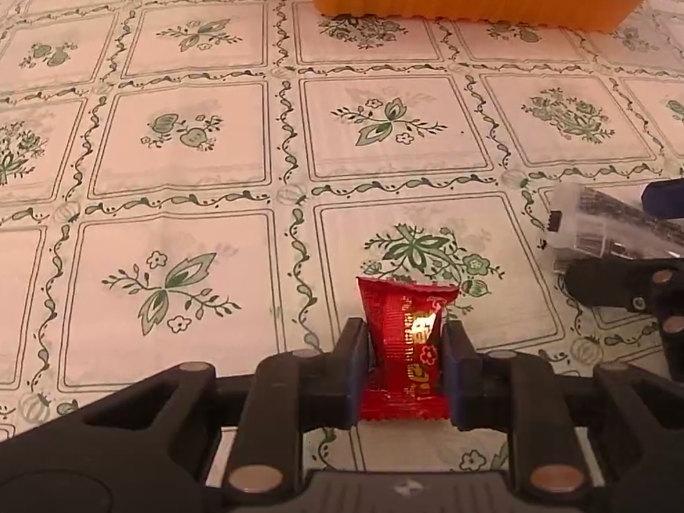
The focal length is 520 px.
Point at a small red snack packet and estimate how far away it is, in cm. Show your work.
Location: (403, 313)
Edges: (408, 282), (408, 418)
Size in the image = 418 − 282 = 136 px
Real size ≈ 4.2 cm
Depth = focal length × real size ÷ size in the image = 520 × 4.2 ÷ 136 = 16.1 cm
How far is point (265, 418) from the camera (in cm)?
7.4
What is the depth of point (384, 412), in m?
0.143
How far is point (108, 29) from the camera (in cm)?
27.8
